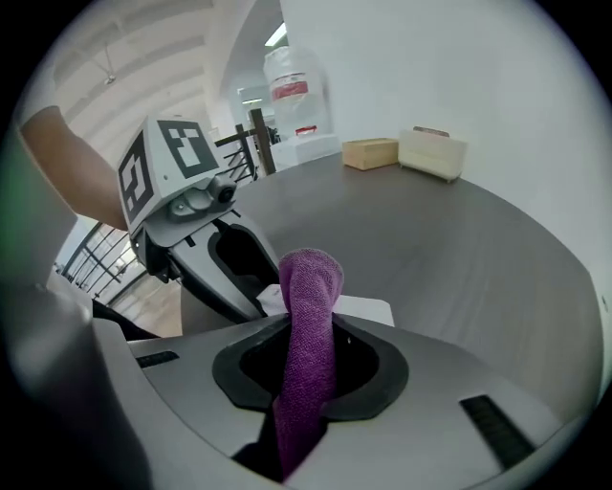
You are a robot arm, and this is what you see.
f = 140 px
Going by depth from the camera, is point x=301, y=329 the nearer one relative to point x=438, y=227?
yes
What's the depth of point x=365, y=216 in this frame? (in mm) No need to be exact.
roughly 255 mm
Does the photo show a purple cloth?
yes
